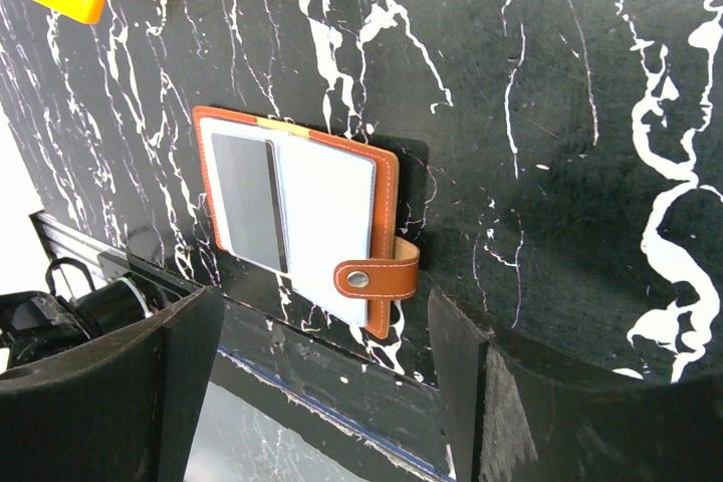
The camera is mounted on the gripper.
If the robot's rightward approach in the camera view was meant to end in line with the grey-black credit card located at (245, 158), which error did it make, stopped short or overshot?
overshot
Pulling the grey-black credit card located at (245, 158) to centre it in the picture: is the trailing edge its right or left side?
left
